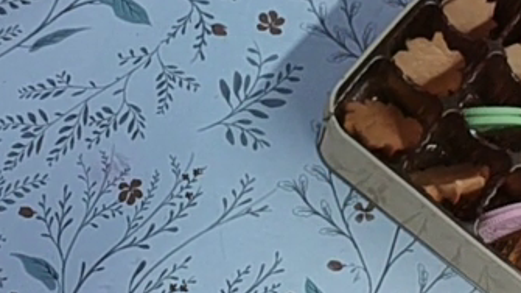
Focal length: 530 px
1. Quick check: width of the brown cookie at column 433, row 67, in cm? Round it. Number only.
4
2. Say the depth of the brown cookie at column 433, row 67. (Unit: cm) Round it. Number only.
28
